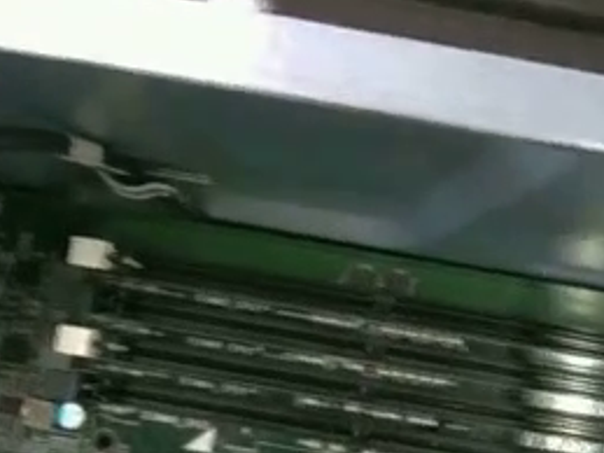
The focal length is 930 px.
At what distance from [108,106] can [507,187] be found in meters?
0.066

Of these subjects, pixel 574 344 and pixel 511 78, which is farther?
pixel 574 344

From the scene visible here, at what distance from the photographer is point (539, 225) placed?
0.585ft

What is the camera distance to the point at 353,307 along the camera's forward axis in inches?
8.84

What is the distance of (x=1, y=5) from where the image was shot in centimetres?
7.8

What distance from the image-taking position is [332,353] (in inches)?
8.77

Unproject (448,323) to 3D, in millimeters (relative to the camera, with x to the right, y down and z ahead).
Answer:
(35, 24, 226)

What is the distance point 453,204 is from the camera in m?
0.174

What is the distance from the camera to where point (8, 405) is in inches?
8.47

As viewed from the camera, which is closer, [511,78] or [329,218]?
[511,78]

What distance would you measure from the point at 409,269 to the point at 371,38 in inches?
5.94

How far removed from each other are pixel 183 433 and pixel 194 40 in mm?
155

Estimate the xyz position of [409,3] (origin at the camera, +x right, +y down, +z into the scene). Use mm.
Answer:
(9, -18, 81)

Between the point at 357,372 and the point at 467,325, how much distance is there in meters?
0.029

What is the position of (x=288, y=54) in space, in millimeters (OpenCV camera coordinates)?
(-1, -14, 79)

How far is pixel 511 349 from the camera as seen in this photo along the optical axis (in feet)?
0.742

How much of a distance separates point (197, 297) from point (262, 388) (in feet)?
0.088

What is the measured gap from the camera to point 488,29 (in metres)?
0.081

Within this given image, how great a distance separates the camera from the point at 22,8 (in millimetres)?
78

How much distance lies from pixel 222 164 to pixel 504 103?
0.349ft

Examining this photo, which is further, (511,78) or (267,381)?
(267,381)
